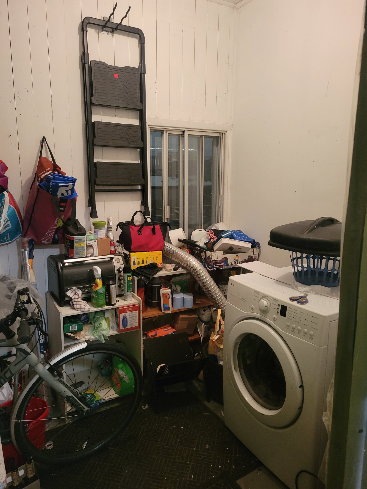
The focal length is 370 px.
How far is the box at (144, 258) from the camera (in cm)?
282.6
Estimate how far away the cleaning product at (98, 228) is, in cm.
258.5
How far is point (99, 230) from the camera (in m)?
2.539
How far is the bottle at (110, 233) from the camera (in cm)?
269.6
